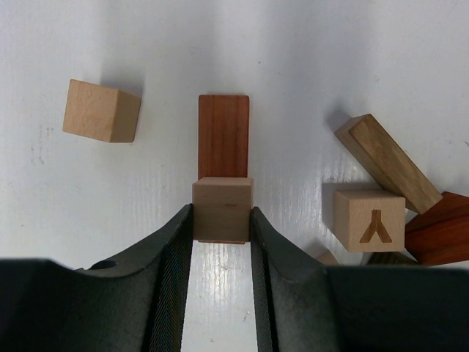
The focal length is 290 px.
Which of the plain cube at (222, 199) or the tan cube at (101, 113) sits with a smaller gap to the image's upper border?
the tan cube

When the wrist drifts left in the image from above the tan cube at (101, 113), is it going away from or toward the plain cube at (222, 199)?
away from

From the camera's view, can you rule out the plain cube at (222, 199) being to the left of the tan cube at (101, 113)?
yes

